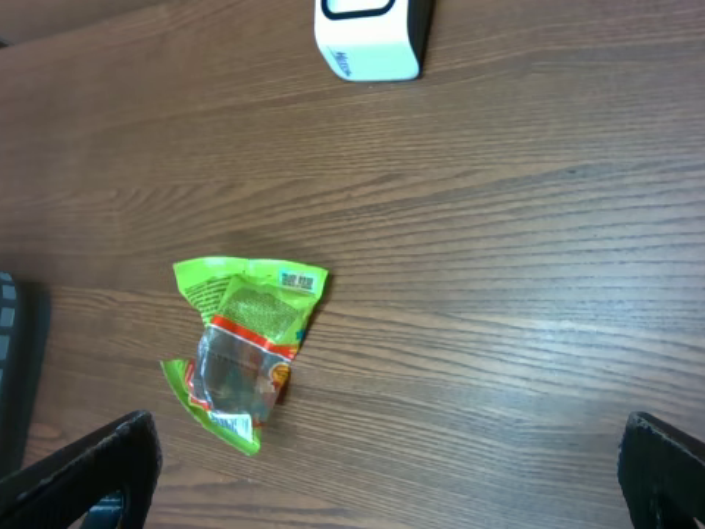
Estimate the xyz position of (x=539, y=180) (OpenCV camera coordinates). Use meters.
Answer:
(0.147, -0.066, 0.363)

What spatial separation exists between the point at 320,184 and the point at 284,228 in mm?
56

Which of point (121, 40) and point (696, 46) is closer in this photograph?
point (696, 46)

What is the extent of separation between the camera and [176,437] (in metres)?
0.48

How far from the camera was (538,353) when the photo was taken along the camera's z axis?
1.114ft

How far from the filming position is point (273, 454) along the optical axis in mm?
428

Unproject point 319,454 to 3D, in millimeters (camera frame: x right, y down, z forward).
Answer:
(-27, 161, 407)

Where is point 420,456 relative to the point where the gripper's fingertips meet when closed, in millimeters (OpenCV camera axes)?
(47, 114, 271)

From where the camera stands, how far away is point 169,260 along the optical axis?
21.05 inches

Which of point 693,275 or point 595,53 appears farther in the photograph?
point 595,53

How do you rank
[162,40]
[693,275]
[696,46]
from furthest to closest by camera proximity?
[162,40], [696,46], [693,275]

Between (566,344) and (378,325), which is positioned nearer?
(566,344)

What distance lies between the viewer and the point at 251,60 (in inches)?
21.19

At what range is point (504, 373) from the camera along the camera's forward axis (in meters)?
0.35

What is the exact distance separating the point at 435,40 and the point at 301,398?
1.138ft

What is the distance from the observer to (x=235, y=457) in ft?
1.46

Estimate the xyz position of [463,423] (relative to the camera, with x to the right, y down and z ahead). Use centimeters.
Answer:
(8.4, 12.1, 35.5)

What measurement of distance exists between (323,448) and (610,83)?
37.4 cm

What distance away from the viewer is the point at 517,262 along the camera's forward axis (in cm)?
35.9

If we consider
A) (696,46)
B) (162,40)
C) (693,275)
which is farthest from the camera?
(162,40)

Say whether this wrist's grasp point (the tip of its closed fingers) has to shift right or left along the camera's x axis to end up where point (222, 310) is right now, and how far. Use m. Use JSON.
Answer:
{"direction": "left", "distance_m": 0.119}

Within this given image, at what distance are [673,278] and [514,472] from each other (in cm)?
17.5

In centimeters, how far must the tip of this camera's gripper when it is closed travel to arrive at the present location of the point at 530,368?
27.8

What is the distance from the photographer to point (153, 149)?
0.59 m

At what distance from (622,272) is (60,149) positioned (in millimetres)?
705

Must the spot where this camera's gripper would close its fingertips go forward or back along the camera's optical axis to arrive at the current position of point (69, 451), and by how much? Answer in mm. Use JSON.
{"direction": "back", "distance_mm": 17}

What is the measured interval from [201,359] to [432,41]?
34.7cm
